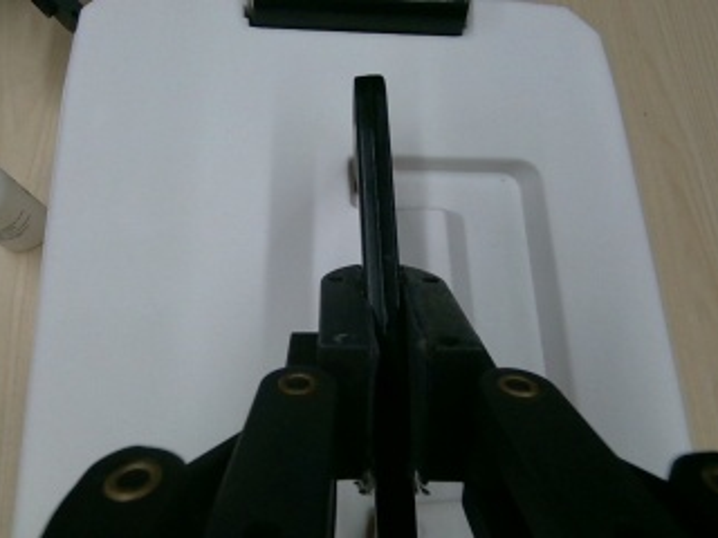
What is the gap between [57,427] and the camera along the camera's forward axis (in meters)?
0.093

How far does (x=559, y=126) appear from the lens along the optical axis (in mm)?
150

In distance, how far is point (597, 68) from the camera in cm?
16.3

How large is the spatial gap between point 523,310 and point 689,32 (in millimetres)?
383

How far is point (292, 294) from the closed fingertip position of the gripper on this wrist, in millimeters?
19

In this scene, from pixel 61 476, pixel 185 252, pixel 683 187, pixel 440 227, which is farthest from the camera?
pixel 683 187

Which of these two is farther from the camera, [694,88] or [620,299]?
[694,88]

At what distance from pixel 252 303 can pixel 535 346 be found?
0.076 meters

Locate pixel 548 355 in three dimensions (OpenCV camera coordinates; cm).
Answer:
(5.0, 2.3, 13.1)

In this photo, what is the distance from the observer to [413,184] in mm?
143

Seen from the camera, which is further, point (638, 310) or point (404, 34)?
point (404, 34)

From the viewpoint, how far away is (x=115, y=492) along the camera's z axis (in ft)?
0.168

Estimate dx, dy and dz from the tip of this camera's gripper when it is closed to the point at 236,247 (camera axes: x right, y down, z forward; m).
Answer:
(-0.032, -0.012, 0.007)

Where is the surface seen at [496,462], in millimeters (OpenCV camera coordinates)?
(18, 25, 63)

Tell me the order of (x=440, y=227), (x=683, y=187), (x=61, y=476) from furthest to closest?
1. (x=683, y=187)
2. (x=440, y=227)
3. (x=61, y=476)

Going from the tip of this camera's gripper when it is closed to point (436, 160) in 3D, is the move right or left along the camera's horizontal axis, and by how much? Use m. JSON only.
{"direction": "right", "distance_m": 0.020}

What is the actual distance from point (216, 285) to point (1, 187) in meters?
0.170

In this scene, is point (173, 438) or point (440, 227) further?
point (440, 227)

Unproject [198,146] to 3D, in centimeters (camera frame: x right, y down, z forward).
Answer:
(-4.3, -3.3, 12.8)

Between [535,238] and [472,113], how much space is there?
4.2 centimetres

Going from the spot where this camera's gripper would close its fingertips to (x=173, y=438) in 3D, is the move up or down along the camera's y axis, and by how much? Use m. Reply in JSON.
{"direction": "down", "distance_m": 0.028}

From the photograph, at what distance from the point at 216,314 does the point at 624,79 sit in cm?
37.3

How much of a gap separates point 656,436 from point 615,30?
1.194ft

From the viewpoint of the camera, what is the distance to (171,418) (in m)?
0.100

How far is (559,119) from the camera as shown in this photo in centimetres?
15.2

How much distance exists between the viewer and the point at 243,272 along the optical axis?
117 millimetres

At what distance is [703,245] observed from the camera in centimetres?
34.2
